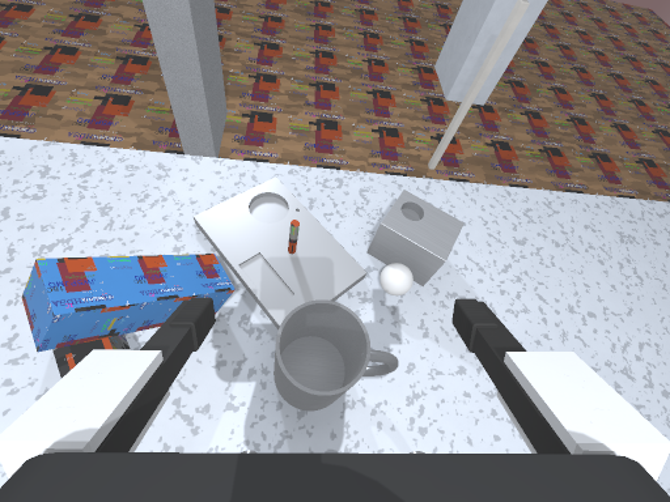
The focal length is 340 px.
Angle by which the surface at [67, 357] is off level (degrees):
0
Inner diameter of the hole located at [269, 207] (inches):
2.0
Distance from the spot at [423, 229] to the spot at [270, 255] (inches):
7.2
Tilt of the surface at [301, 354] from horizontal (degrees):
0
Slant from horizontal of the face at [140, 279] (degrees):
37
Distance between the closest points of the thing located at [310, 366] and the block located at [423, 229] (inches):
5.0
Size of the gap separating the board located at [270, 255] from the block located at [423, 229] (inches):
1.2
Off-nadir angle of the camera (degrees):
33
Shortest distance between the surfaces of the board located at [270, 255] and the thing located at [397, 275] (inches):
0.6
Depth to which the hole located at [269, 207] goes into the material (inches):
0.3
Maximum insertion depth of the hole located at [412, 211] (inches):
0.5
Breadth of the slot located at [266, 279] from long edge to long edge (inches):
1.2
